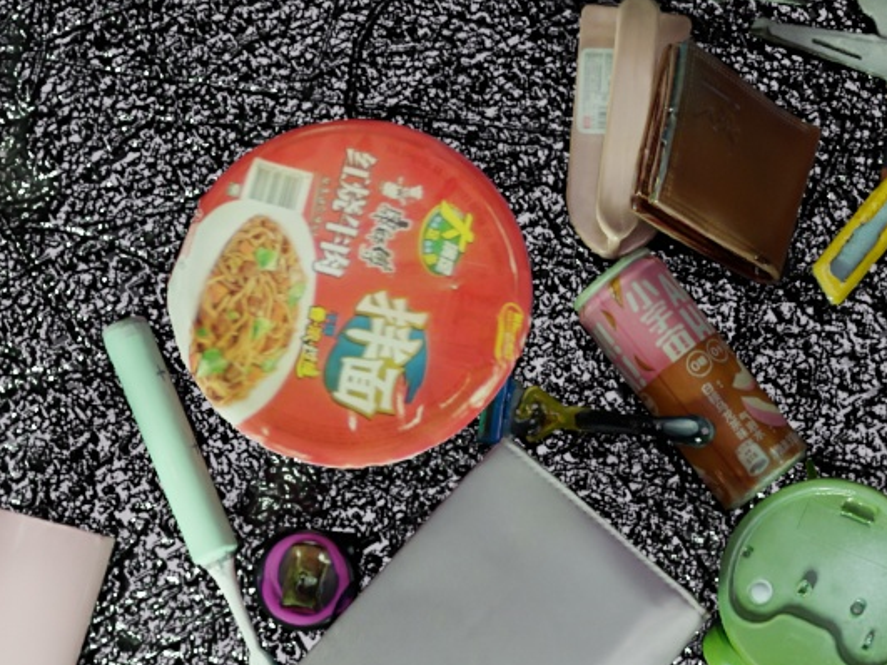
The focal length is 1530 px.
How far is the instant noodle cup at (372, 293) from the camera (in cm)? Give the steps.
Edges: (167, 293), (532, 293)
Physical size ≈ 20.2 cm
Apparent size = 532 - 167 = 365 px
Depth = focal length · physical size / apparent size = 1530 · 20.2 / 365 = 84.7 cm
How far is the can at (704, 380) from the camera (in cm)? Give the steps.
Edges: (605, 270), (772, 486)
Physical size ≈ 15.2 cm
Apparent size = √((772 - 605)² + (486 - 270)²) = 273 px
Depth = focal length · physical size / apparent size = 1530 · 15.2 / 273 = 85.2 cm
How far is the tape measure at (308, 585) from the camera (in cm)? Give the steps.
Edges: (258, 580), (358, 579)
Physical size ≈ 5.5 cm
Apparent size = √((358 - 258)² + (580 - 579)²) = 100 px
Depth = focal length · physical size / apparent size = 1530 · 5.5 / 100 = 84.2 cm
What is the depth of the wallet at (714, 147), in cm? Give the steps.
Edges: (682, 41), (777, 279)
Physical size ≈ 14.3 cm
Apparent size = √((777 - 682)² + (279 - 41)²) = 256 px
Depth = focal length · physical size / apparent size = 1530 · 14.3 / 256 = 85.5 cm
